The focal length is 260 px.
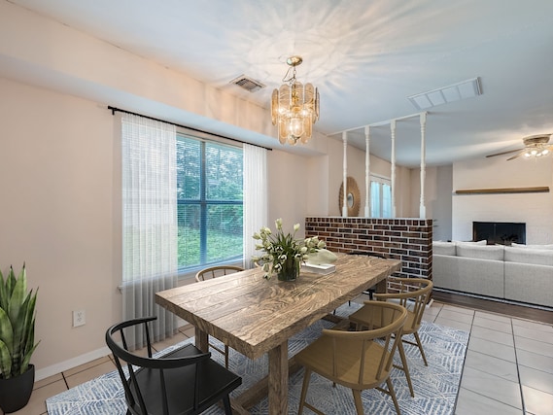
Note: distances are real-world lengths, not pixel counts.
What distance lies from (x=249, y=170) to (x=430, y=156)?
15.4 feet

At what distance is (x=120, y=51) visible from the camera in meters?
2.03

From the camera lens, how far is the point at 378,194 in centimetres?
633

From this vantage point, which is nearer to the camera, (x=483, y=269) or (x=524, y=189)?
(x=483, y=269)

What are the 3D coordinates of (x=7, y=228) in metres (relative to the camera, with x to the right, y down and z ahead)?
(-1.93, 0.15, 1.79)

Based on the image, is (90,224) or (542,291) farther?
(542,291)

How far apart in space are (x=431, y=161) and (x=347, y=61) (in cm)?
556

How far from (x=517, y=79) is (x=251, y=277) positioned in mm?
3091

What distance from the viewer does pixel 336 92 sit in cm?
287

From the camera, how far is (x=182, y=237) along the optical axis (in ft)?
9.66

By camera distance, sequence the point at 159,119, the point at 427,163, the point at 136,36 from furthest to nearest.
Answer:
1. the point at 427,163
2. the point at 159,119
3. the point at 136,36

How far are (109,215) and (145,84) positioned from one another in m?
1.18

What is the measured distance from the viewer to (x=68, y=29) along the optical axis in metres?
1.77

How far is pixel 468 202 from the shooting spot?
6508mm

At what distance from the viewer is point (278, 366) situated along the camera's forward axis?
1332 mm

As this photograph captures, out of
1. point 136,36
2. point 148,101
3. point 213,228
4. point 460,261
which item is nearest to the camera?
point 136,36

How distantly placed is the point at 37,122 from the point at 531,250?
551 cm

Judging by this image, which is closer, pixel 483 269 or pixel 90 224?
pixel 90 224

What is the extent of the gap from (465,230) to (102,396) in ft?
24.4

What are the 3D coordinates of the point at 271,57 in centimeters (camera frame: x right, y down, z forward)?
(-5, -124, 218)

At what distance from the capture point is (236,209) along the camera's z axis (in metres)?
3.55

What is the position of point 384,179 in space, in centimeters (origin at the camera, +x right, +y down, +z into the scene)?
(258, -68, 647)
